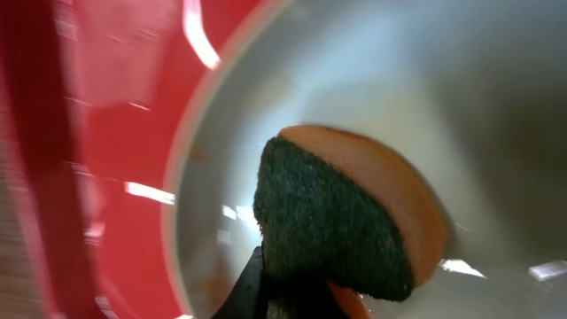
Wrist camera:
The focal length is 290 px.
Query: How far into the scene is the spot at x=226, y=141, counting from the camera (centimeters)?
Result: The depth is 9.6 cm.
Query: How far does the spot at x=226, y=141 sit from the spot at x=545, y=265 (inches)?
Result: It comes to 4.2 in.
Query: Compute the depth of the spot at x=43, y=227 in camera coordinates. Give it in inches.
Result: Looks like 4.4 in.
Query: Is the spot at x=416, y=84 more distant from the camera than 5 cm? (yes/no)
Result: Yes.
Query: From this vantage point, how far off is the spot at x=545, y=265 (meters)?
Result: The depth is 0.089 m.
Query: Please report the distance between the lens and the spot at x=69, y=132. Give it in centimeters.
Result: About 10.6 cm.
